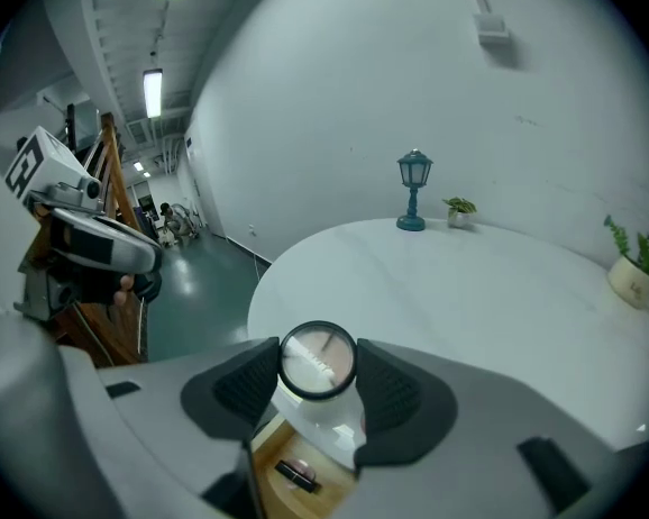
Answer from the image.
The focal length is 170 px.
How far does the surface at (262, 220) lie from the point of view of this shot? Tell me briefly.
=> Depth: 141.8 cm.
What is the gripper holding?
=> It is holding a small round object with a dark rim and a clear or pale face.
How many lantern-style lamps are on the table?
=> There is one lantern-style lamp on the table.
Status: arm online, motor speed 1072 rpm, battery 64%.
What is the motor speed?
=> The motor speed is 1072 rpm.
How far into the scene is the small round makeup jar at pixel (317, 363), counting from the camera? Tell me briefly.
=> That's 10.2 cm.
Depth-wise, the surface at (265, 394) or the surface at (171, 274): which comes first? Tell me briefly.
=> Pretty sure it's the surface at (265, 394).
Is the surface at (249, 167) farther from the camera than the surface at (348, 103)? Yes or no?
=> Yes
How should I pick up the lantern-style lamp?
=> Grip its post gently and keep it upright.
